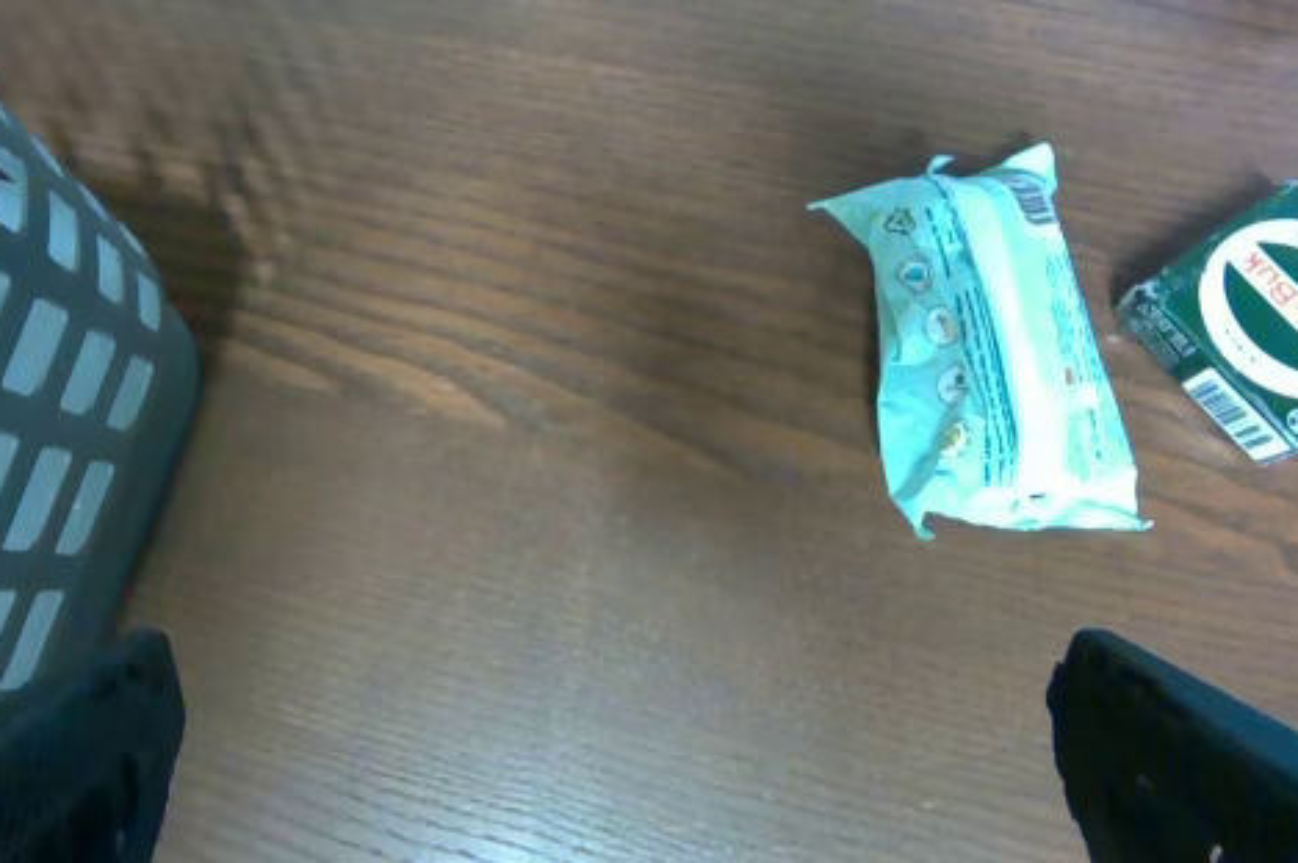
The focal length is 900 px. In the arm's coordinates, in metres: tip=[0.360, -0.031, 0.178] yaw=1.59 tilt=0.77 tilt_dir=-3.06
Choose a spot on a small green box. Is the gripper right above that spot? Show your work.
Small green box: pixel (1282, 322)
Spot straight below the gripper: (643, 667)
Gap right in the image ~ 0.188 m
Gap up in the image ~ 0.097 m
Image right, in the arm's axes = (cos(yaw), sin(yaw)) = (cos(1.59), sin(1.59)) = (-0.019, 1.000)
Image up, in the arm's axes = (-sin(yaw), cos(yaw)) = (-1.000, -0.019)
Move = gap right * image right + gap up * image up = 0.188 * (-0.019, 1.000) + 0.097 * (-1.000, -0.019) = (-0.101, 0.186) m
Target = tip + move = (0.360, -0.031) + (-0.101, 0.186) = (0.259, 0.155) m
Length of the move = sqrt((-0.101)**2 + 0.186**2) = 0.212 m
Lined up (within 0.02 m)? 0.212 >= 0.02, so no
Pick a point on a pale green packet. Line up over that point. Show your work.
Pale green packet: pixel (1006, 452)
Spot straight below the gripper: (643, 667)
Gap right in the image ~ 0.101 m
Gap up in the image ~ 0.057 m
Image right, in the arm's axes = (cos(yaw), sin(yaw)) = (cos(1.59), sin(1.59)) = (-0.019, 1.000)
Image up, in the arm's axes = (-sin(yaw), cos(yaw)) = (-1.000, -0.019)
Move = gap right * image right + gap up * image up = 0.101 * (-0.019, 1.000) + 0.057 * (-1.000, -0.019) = (-0.059, 0.100) m
Target = tip + move = (0.360, -0.031) + (-0.059, 0.100) = (0.301, 0.069) m
Length of the move = sqrt((-0.059)**2 + 0.100**2) = 0.116 m
Already lined up (within 0.02 m)? 0.116 >= 0.02, so no
